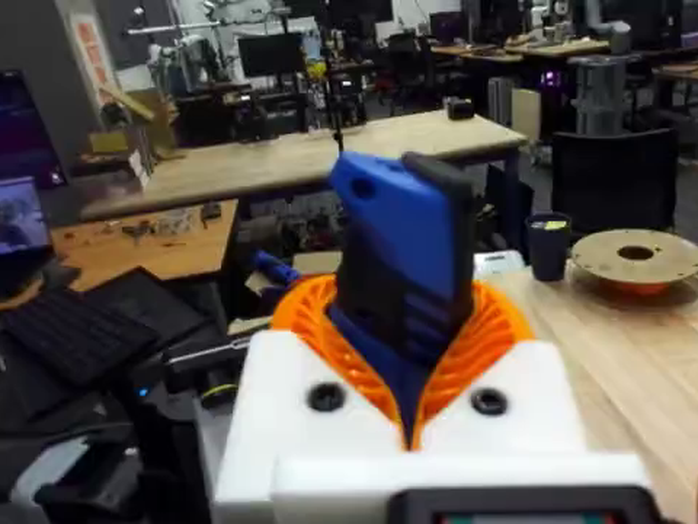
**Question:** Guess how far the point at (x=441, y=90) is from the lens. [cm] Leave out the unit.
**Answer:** 449.4

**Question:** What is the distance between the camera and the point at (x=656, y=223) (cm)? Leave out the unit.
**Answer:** 162.0

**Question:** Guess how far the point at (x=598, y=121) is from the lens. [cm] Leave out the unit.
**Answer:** 330.3

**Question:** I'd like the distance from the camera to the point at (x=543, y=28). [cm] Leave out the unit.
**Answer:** 393.5

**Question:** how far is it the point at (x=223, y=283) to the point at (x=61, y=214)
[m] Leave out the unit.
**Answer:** 0.888

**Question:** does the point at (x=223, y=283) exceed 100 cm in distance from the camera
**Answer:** yep

